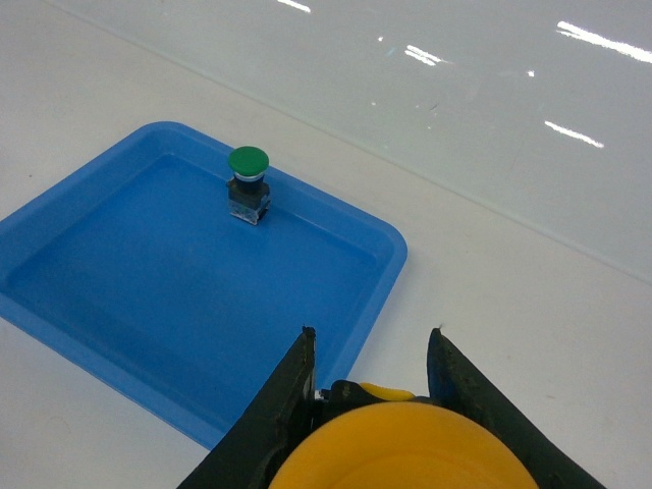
depth diff pixel <74, 128> - pixel <527, 338>	7.4 centimetres
pixel <32, 380> depth from viewpoint	30.8 centimetres
Euclidean pixel <271, 263>–pixel <591, 218>	39.2 centimetres
